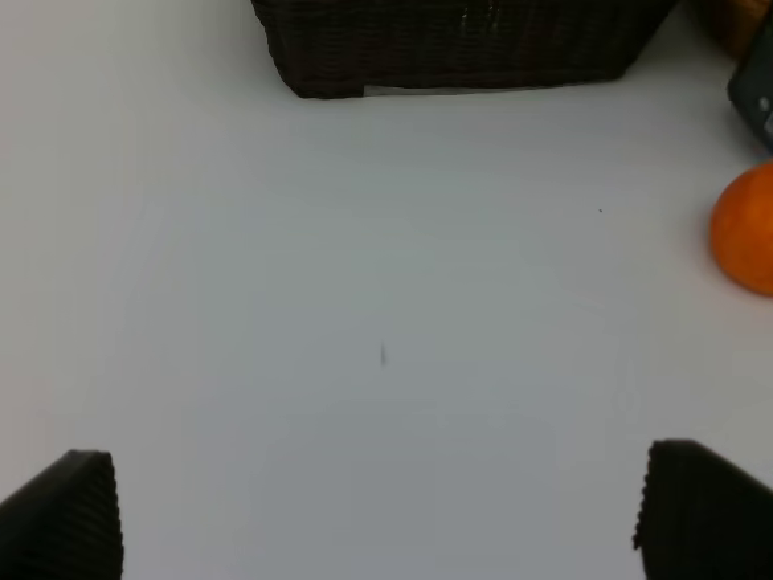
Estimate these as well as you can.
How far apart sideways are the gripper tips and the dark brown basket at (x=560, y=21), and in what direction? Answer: Right: 4.9 inches.
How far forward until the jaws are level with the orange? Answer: 12.6 inches.
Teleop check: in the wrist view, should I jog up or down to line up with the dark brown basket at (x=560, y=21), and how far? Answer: Up: 0.9 inches.
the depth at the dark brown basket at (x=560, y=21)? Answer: 19.7 inches.
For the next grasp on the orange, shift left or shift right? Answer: Right.
